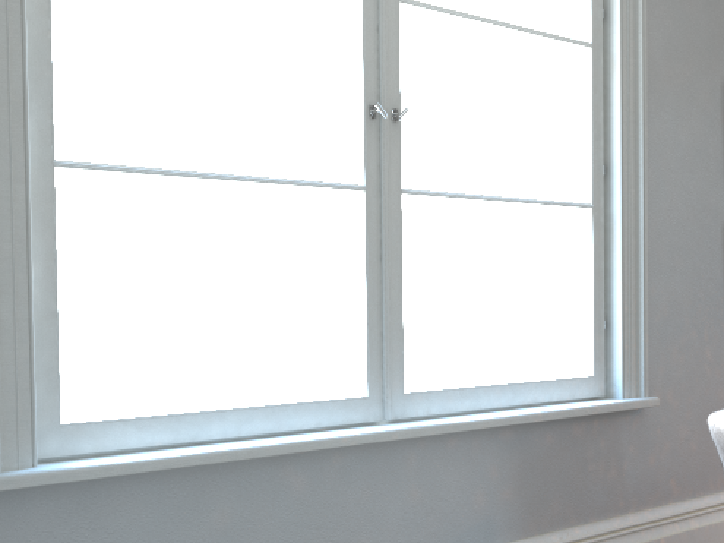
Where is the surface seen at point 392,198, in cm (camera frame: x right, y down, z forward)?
(9, -21, 381)

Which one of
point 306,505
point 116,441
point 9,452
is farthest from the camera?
point 306,505

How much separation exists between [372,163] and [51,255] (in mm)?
1077

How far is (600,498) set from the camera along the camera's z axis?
4.46 metres

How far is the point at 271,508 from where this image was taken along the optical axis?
341 cm

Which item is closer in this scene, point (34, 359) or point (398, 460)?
point (34, 359)

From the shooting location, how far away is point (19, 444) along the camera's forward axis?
2888 millimetres

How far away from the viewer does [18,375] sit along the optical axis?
2.89 metres

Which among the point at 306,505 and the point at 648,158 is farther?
the point at 648,158

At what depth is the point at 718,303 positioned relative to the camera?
506cm

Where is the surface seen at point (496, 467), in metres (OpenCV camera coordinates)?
(0.43, 0.62, 4.06)

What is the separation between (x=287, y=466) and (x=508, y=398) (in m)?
0.99

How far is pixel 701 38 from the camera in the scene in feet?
16.4

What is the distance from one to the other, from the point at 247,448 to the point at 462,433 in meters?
0.91

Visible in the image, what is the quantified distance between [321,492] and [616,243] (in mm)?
1610

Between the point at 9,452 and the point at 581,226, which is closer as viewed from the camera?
the point at 9,452

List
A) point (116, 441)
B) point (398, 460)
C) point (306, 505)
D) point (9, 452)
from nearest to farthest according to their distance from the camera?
point (9, 452), point (116, 441), point (306, 505), point (398, 460)

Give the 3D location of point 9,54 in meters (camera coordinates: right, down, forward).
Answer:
(-0.76, -0.46, 2.90)

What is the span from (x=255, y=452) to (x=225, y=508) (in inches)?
6.4

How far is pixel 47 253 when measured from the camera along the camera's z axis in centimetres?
301

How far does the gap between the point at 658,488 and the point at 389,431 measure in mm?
1544

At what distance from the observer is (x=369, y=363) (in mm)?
3728

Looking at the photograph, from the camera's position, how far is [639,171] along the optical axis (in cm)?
462
